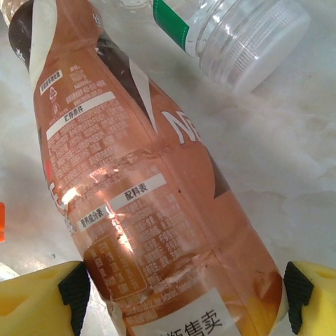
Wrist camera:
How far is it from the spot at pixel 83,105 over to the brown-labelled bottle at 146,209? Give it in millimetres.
39 millimetres or so.
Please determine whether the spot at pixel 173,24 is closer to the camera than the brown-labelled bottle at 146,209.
Nope.
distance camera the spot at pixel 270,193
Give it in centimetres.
Roughly 12.3 centimetres.
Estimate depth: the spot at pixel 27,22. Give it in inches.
Looks like 4.3 inches.
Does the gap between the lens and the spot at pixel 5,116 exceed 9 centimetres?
Yep.
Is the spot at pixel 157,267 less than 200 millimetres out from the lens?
Yep.
